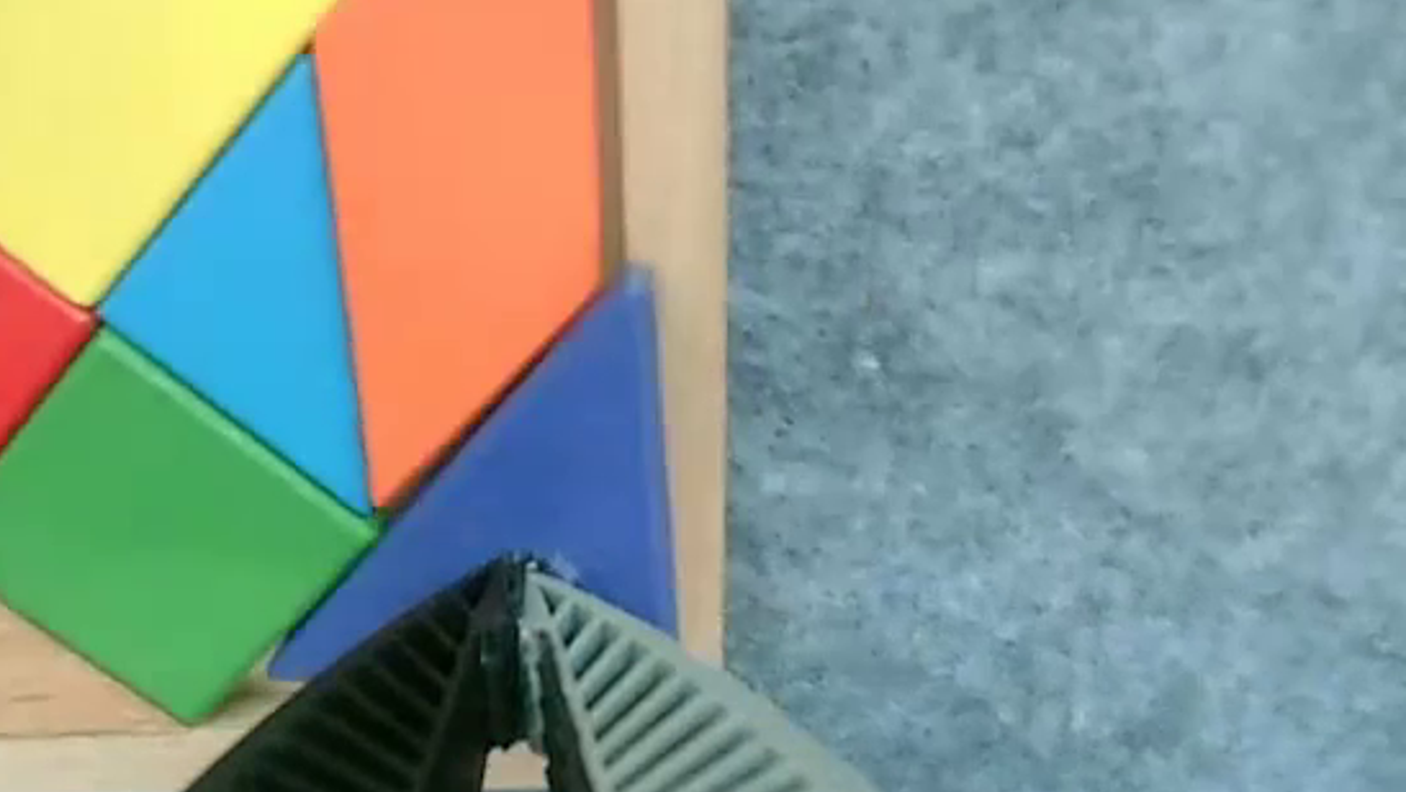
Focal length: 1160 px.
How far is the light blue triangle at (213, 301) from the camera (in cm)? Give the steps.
Actual size ~ 2.3 cm
Endpoints: (104, 316), (341, 284)
Apparent size = sqrt((341 - 104)**2 + (316 - 284)**2) = 239 px
Distance = focal length * actual size / apparent size = 1160 * 2.3 / 239 = 11.2 cm
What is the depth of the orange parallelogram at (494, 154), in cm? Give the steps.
Actual size ~ 2.6 cm
Endpoints: (328, 160), (603, 151)
Apparent size = sqrt((603 - 328)**2 + (160 - 151)**2) = 275 px
Distance = focal length * actual size / apparent size = 1160 * 2.6 / 275 = 11.0 cm
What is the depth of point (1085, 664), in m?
0.14
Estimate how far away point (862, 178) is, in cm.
11.7
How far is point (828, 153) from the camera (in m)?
0.12
